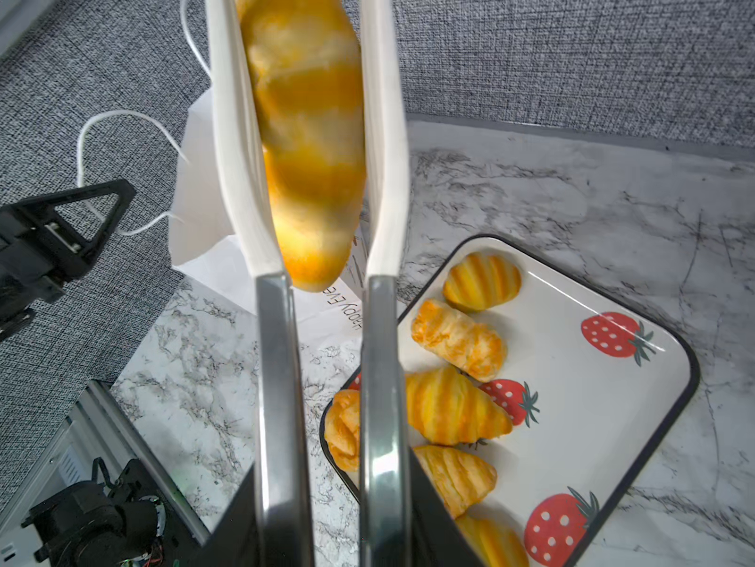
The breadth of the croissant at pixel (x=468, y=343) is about 2.2 inches.
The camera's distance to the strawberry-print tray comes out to 13.5 inches.
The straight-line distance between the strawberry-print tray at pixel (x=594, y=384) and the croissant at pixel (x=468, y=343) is 5.3 inches.
